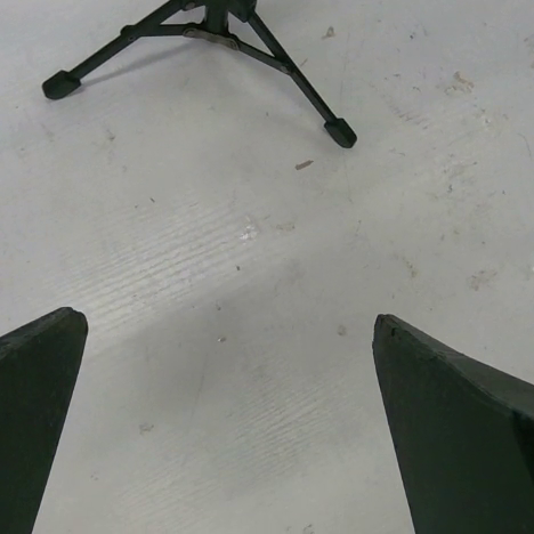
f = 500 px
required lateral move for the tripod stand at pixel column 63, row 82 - left
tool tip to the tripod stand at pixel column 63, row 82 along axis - 7.5 inches
